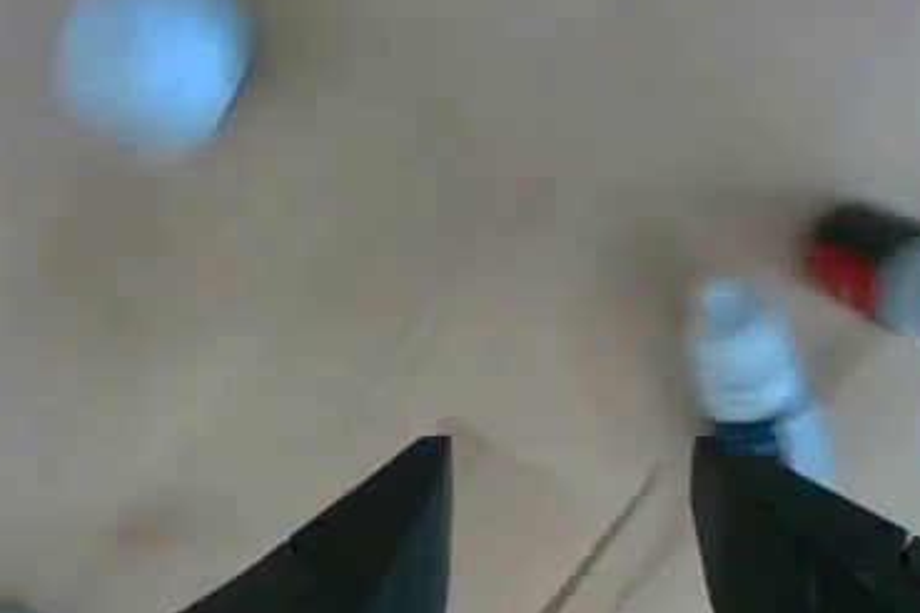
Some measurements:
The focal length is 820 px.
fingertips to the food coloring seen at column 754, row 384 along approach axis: 44 millimetres
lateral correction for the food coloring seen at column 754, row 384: right
